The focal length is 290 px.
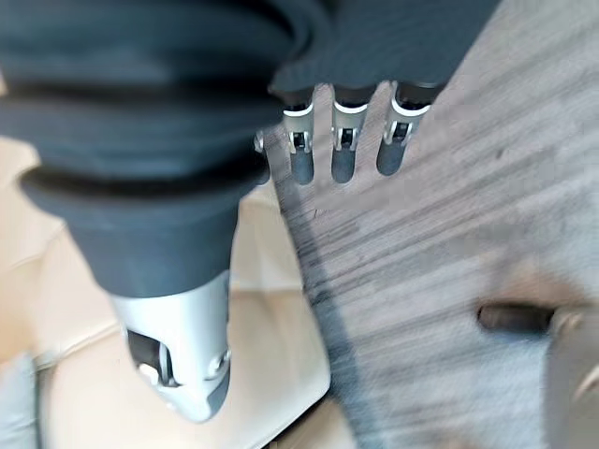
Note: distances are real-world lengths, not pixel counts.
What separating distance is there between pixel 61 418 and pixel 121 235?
55.8cm

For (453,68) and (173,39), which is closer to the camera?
(173,39)

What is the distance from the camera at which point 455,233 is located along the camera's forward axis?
0.568 metres

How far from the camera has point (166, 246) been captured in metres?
0.065

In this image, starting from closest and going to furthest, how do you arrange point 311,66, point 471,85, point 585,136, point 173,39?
1. point 173,39
2. point 311,66
3. point 585,136
4. point 471,85

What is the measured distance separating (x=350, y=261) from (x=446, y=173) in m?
0.258

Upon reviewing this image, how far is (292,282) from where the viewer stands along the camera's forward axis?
577 mm

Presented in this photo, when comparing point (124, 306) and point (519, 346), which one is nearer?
point (124, 306)

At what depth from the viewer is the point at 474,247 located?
1.813ft

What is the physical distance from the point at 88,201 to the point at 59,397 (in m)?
0.560

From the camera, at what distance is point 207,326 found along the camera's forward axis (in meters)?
0.088

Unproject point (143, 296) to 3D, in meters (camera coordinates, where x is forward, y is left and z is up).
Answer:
(0.077, 0.037, -0.015)

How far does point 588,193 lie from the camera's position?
0.485 meters

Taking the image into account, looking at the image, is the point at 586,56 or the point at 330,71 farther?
the point at 586,56

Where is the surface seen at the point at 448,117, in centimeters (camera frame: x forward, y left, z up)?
(58.7, -32.3, 24.3)

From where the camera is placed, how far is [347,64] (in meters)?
0.070

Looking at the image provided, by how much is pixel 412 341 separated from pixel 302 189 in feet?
1.348

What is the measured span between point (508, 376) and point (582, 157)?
393 millimetres

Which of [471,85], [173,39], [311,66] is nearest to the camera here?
[173,39]

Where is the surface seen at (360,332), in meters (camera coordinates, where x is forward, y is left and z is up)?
(0.627, -0.159, -0.197)

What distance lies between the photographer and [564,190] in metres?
0.499

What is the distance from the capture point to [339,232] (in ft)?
2.195

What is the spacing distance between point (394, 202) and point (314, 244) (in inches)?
7.83
